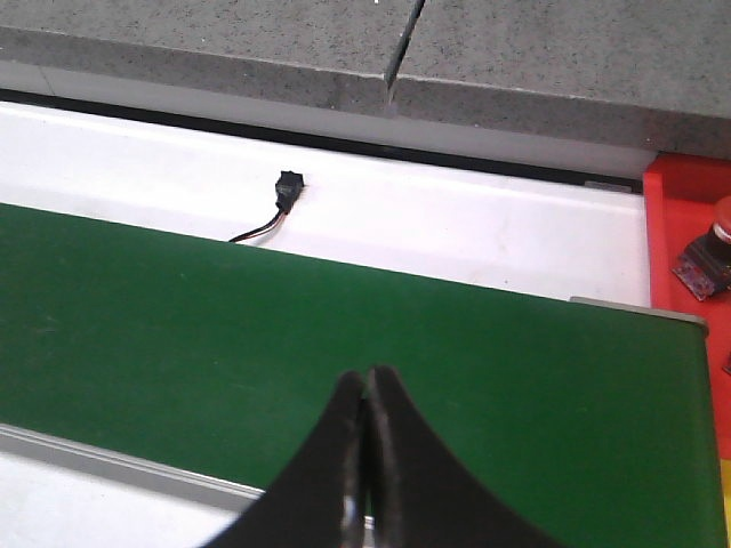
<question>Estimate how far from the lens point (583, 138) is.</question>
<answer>0.444m</answer>
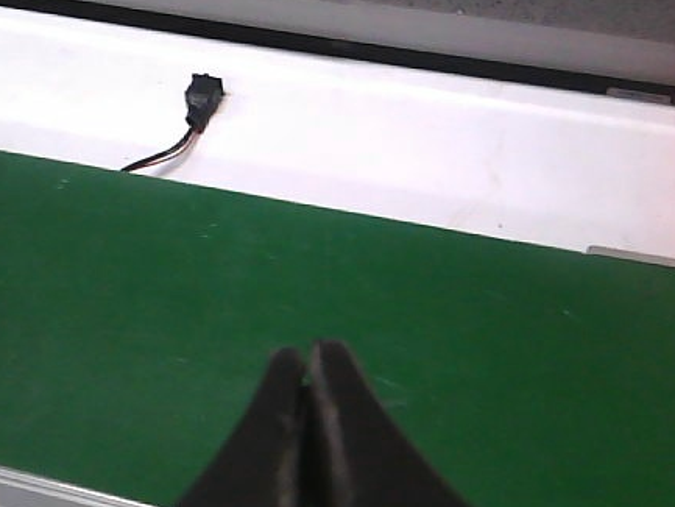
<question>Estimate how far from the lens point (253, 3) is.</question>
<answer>0.500m</answer>
